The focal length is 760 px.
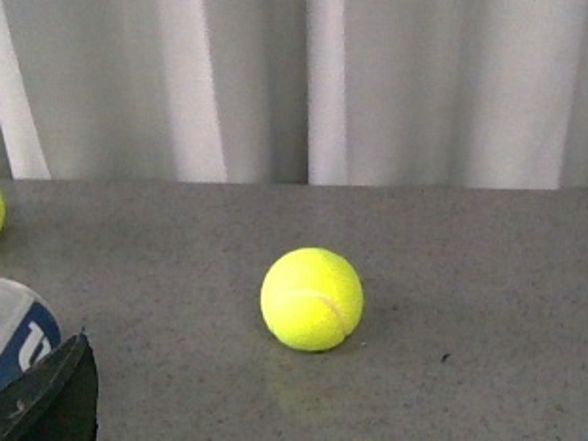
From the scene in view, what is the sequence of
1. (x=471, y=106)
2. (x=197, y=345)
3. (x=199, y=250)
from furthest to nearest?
(x=471, y=106) → (x=199, y=250) → (x=197, y=345)

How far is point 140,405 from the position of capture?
472 mm

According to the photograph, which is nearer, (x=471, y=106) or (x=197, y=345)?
(x=197, y=345)

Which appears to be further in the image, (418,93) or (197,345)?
(418,93)

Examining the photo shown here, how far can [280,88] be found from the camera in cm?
67.7

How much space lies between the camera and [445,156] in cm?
70.8

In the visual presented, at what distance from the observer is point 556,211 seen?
662 millimetres

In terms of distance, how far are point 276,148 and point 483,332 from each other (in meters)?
0.280

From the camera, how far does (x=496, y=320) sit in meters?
0.533

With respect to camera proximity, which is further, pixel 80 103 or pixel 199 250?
pixel 80 103

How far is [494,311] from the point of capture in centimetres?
54.2

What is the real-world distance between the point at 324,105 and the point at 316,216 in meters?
0.098

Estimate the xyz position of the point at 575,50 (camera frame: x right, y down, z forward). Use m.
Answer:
(0.237, -0.143, 0.614)

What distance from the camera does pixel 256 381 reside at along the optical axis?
0.486m

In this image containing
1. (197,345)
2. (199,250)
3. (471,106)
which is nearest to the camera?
(197,345)

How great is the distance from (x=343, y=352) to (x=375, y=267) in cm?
10.4

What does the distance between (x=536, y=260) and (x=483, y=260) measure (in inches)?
1.69

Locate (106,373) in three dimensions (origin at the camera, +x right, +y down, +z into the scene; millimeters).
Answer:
(-120, 98, 495)

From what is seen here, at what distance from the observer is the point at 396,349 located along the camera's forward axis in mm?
510

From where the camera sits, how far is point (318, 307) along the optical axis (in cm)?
47.7

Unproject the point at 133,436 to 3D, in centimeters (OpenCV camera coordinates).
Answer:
(-9.3, 12.6, 45.1)

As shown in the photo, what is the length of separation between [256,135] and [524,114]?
0.242 metres

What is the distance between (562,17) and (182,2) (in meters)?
0.310
